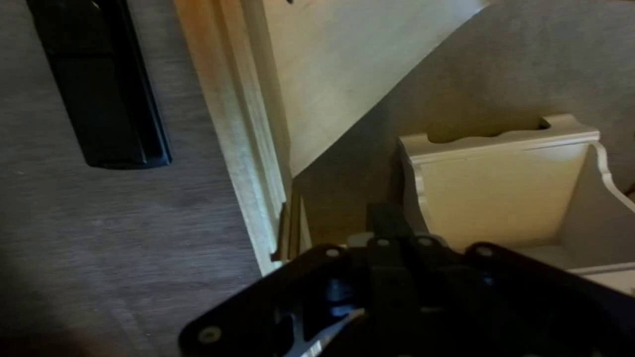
Measured in 3D, the distance from the point at (164, 213) to the point at (328, 218) is 829 millimetres.
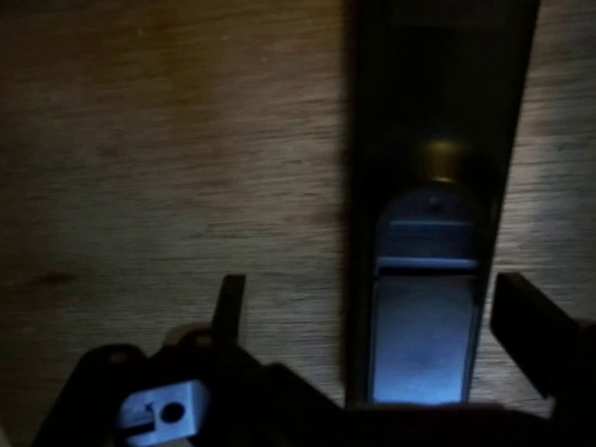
Measured in 3D, the distance from the point at (87, 161) to the point at (494, 97) is 134 millimetres.
